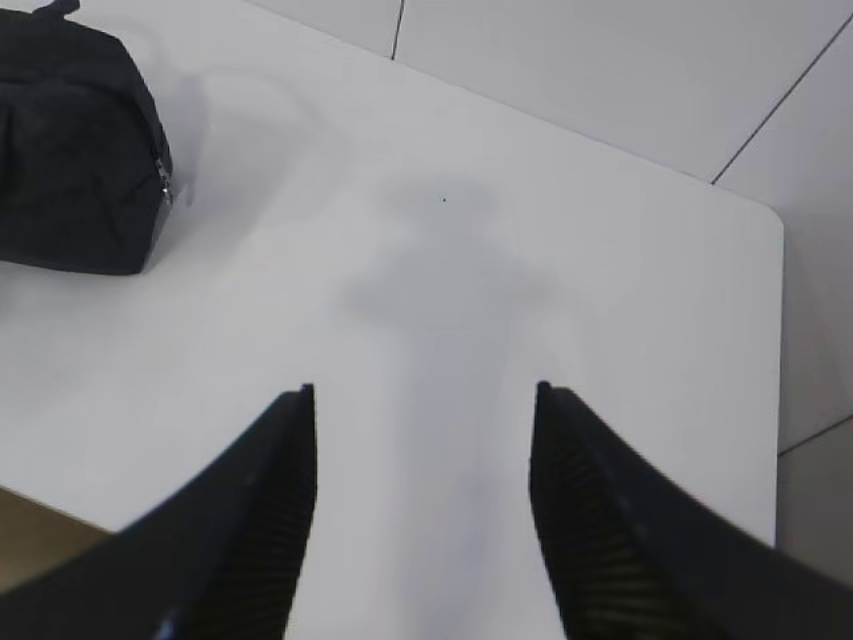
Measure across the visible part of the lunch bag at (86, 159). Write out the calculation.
Actual size ≈ 19.7 cm
Edge pixels: (86, 27), (86, 272)
Size in pixels = 272 - 27 = 245 px
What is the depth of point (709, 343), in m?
0.656
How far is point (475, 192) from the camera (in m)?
0.708
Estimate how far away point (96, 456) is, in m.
0.496
